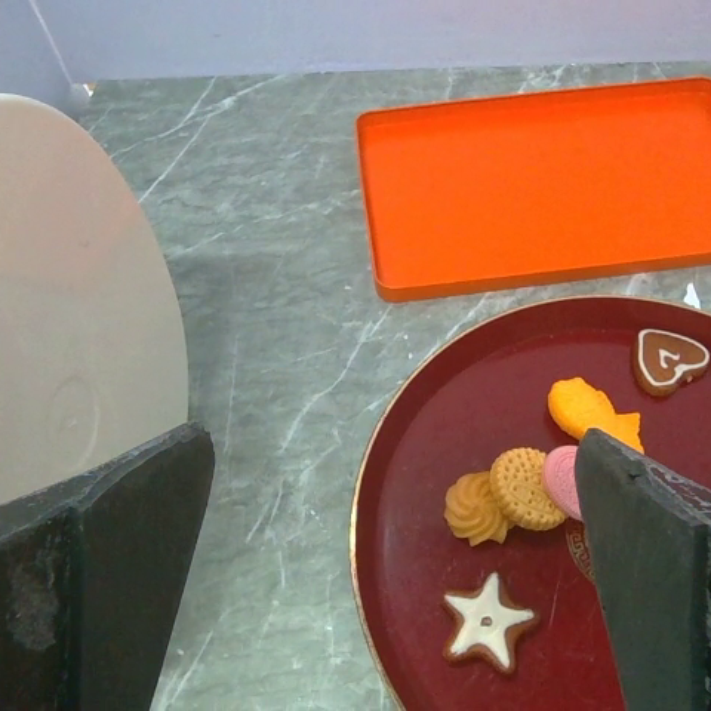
Operator: If the brown heart cookie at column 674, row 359 stays put and the star is nudged so they touch, which way is the star nudged, right or left, as the camera sees it?
Robot: Right
Operator: If one person said the star is left of the brown heart cookie and another said the brown heart cookie is left of the star, which claim would be wrong, the second claim or the first claim?
Robot: The second claim
Operator: If you rotated this photo by 180 degrees, would the brown heart cookie be the lower of the two, compared with the star?
Robot: Yes
